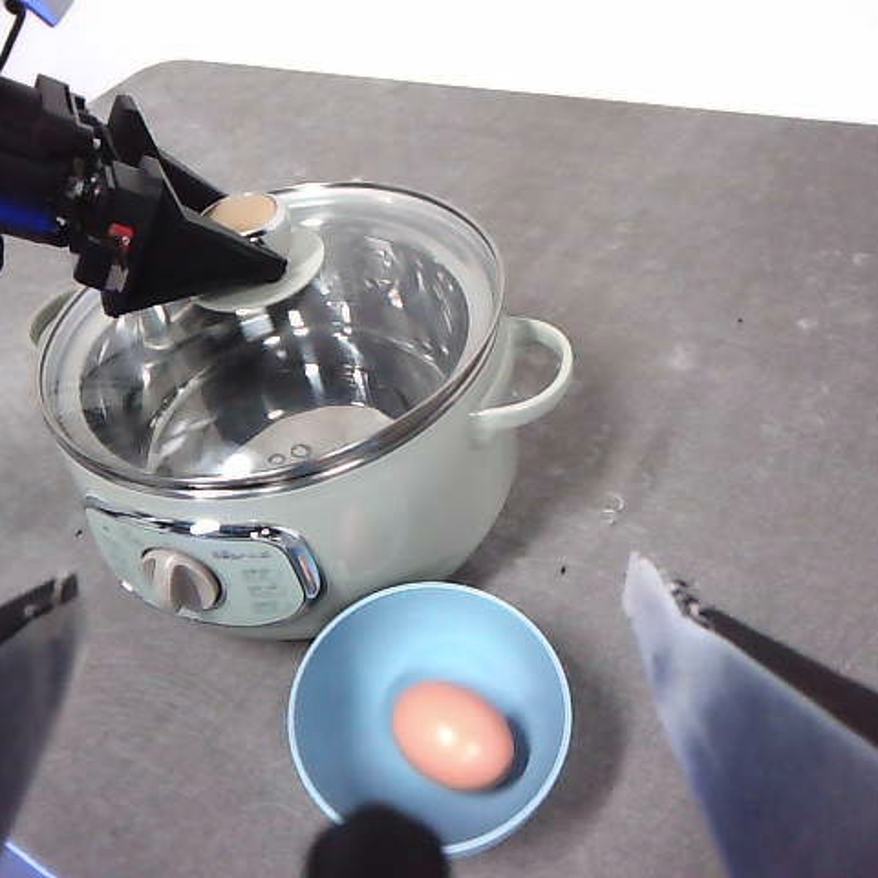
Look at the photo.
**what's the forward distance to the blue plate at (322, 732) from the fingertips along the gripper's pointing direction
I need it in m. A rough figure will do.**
0.18 metres

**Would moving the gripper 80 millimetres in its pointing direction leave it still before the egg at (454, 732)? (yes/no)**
yes

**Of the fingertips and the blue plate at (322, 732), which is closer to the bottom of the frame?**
the blue plate at (322, 732)

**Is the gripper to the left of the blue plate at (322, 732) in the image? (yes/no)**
no

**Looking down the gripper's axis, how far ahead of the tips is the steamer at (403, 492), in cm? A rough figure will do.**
22 centimetres

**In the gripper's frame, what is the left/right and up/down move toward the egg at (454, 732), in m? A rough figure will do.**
0.04 metres right; 0.18 metres down

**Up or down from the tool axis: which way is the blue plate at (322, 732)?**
down

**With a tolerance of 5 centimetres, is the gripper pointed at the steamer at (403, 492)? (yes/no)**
no

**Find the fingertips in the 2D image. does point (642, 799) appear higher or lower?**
lower

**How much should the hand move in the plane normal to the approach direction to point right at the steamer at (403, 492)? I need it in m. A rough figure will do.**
0.02 metres right; 0.08 metres down

